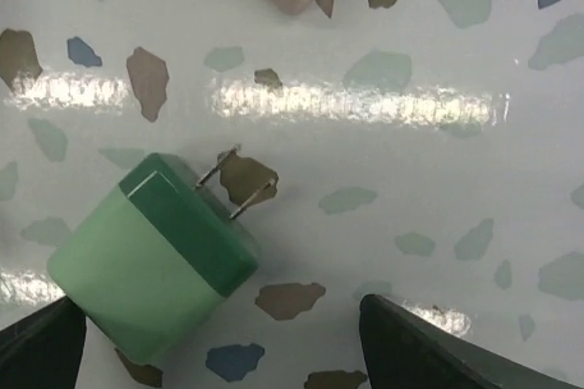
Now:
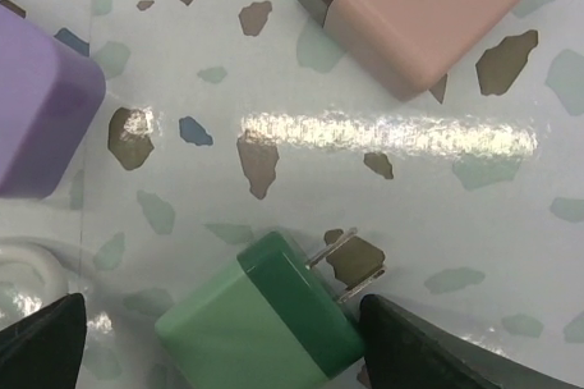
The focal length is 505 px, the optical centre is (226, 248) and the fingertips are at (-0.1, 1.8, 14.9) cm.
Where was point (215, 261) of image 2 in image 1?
[107, 187]
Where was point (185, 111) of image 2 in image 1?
[73, 32]
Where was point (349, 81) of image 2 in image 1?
out of view
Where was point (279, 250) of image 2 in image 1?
[158, 172]
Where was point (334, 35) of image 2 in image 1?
out of view
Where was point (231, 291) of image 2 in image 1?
[117, 217]
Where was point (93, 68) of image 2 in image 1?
out of view
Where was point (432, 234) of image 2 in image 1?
[324, 153]
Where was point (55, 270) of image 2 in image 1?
out of view
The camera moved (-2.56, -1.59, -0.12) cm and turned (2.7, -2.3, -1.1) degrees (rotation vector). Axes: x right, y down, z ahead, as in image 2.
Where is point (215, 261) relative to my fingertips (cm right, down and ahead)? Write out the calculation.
In image 1: (107, 187)
Lens distortion: small
Without the rotation = (107, 187) rotated by (-2.7, 2.3, 1.1) degrees = (130, 209)
Shift in x = 130 − 215 = -85 px
Pixels from centre = 130 − 226 = -96 px
Depth = (focal length × move right − pixels from centre × move ahead) ÷ shift = (505 × (-2.56) − (-96) × (-0.12)) ÷ (-85) = (-1292.8 − 11.52) ÷ (-85) = -1304.32 ÷ (-85) = 15.3 cm
Right of the camera = (x − centre x) × depth ÷ focal length = (215 − 226) × 15.3 ÷ 505 = -0.3 cm
Down from the camera = (y − centre y) × depth ÷ focal length = (261 − 248) × 15.3 ÷ 505 = 0.4 cm
Offset = (right, down, depth) − fingertips = (-0.3, 0.4, 15.3) − (-0.1, 1.8, 14.9) = (-0.2, -1.4, 0.4) cm
Is that point where the fingertips would close? maybe
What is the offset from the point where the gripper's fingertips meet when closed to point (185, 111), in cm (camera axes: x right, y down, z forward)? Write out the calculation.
In image 1: (73, 32)
Lens distortion: small
Without the rotation = (73, 32) rotated by (-2.7, 2.3, 1.1) degrees = (101, 59)
Shift in x = 101 − 185 = -84 px
Pixels from centre = 101 − 226 = -125 px
Depth = (focal length × move right − pixels from centre × move ahead) ÷ shift = (505 × (-2.56) − (-125) × (-0.12)) ÷ (-84) = (-1292.8 − 15) ÷ (-84) = -1307.8 ÷ (-84) = 15.6 cm
Right of the camera = (x − centre x) × depth ÷ focal length = (185 − 226) × 15.6 ÷ 505 = -1.3 cm
Down from the camera = (y − centre y) × depth ÷ focal length = (111 − 248) × 15.6 ÷ 505 = -4.2 cm
Offset = (right, down, depth) − fingertips = (-1.3, -4.2, 15.6) − (-0.1, 1.8, 14.9) = (-1.2, -6.0, 0.7) cm
Is that point where the fingertips would close? no
